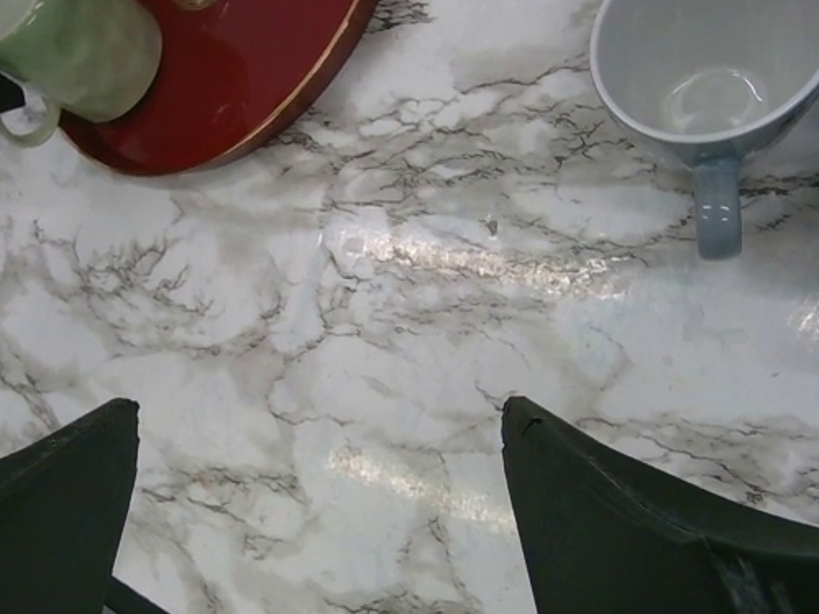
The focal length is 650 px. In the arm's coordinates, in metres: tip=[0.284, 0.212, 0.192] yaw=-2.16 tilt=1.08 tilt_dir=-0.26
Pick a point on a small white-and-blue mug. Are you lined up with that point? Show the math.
Small white-and-blue mug: at (721, 33)
Going straight down, the gripper lands at: (529, 406)
Gap right in the image ≈ 0.088 m
Gap up in the image ≈ 0.138 m
Image right, in the arm's axes = (cos(yaw), sin(yaw)) = (cos(-2.16), sin(-2.16)) = (-0.556, -0.831)
Image up, in the arm's axes = (-sin(yaw), cos(yaw)) = (0.831, -0.556)
Move = gap right · image right + gap up · image up = 0.088 · (-0.556, -0.831) + 0.138 · (0.831, -0.556) = (0.066, -0.150) m
Goal = tip + move = (0.284, 0.212) + (0.066, -0.150) = (0.350, 0.062) m
Distance to move = √(0.066² + (-0.150)²) = 0.164 m
Lined up (within 0.02 m)? 0.164 ≥ 0.02, so no
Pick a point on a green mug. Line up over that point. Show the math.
Green mug: at (46, 17)
Going straight down, the gripper lands at: (529, 406)
Gap right in the image ≈ -0.238 m
Gap up in the image ≈ 0.223 m
Image right, in the arm's axes = (cos(yaw), sin(yaw)) = (cos(-2.16), sin(-2.16)) = (-0.556, -0.831)
Image up, in the arm's axes = (-sin(yaw), cos(yaw)) = (0.831, -0.556)
Move = gap right · image right + gap up · image up = -0.238 · (-0.556, -0.831) + 0.223 · (0.831, -0.556) = (0.318, 0.074) m
Goal = tip + move = (0.284, 0.212) + (0.318, 0.074) = (0.602, 0.286) m
Distance to move = √(0.318² + 0.074²) = 0.326 m
Lined up before moving (within 0.02 m)? 0.326 ≥ 0.02, so no
